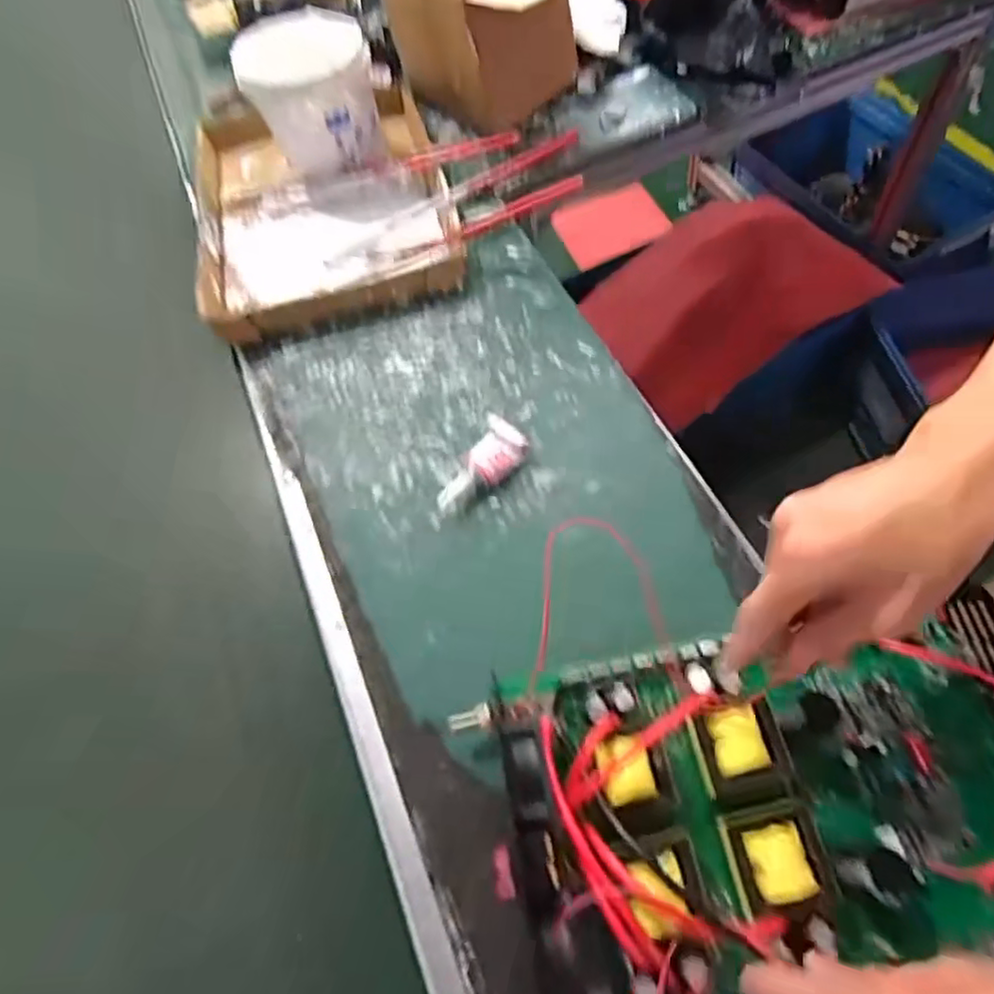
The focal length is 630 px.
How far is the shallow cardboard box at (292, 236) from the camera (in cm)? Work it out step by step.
Opposite edges: (195, 247), (466, 248)
Actual size ≈ 27.3 cm
Size in the image = √((466 - 195)² + (248 - 247)²) = 271 px
Depth = focal length × actual size / size in the image = 630 × 27.3 / 271 = 63.5 cm
